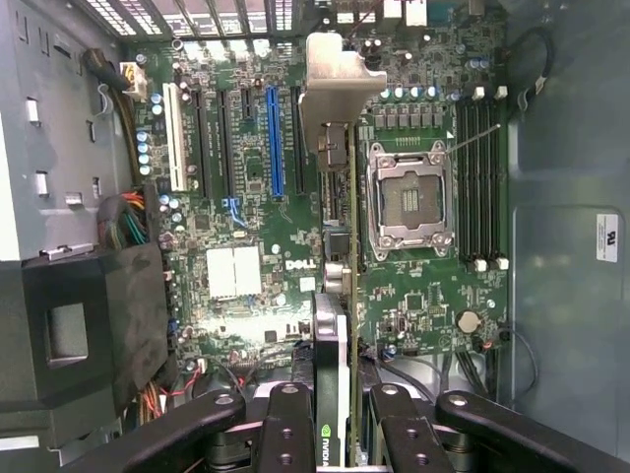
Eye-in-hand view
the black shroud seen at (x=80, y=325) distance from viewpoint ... 20.8 cm.
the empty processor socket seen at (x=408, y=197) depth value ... 34.1 cm.
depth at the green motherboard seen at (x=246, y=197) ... 33.4 cm.
